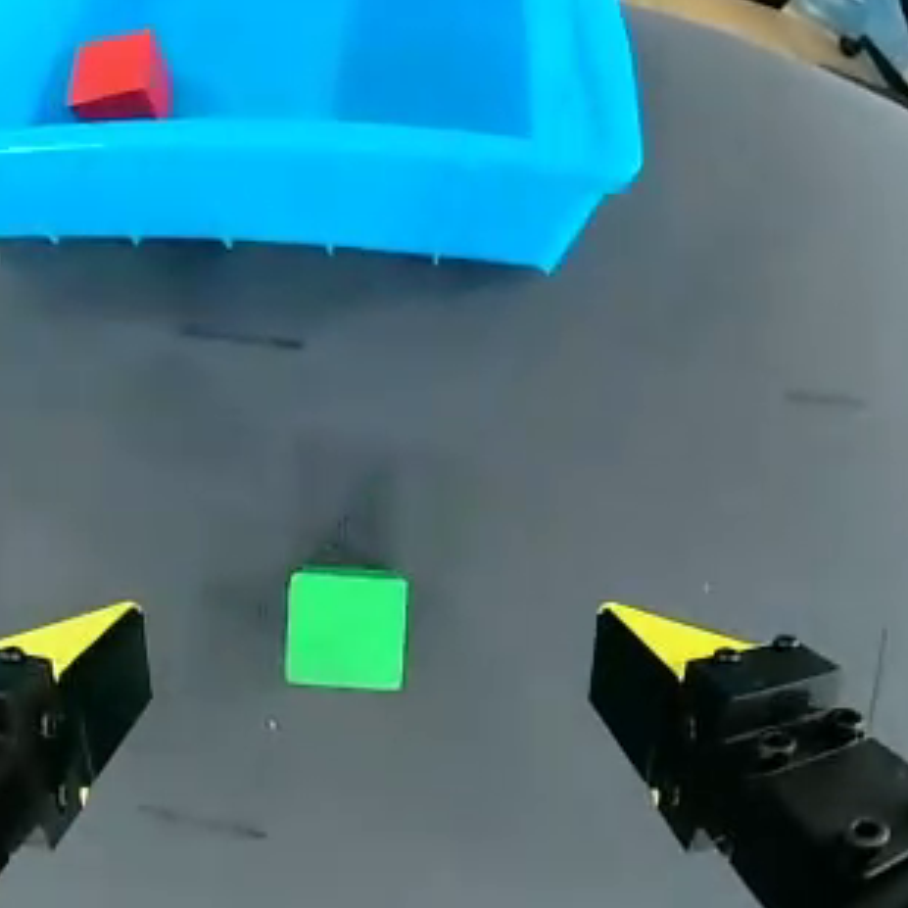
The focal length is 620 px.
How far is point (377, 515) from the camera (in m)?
0.18
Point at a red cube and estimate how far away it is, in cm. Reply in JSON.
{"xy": [116, 71], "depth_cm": 17.7}
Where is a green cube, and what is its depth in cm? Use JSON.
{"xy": [348, 627], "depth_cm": 14.6}
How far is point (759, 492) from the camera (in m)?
0.18
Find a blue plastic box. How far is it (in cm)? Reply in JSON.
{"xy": [242, 192], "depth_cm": 16.0}
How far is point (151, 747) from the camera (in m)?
0.16
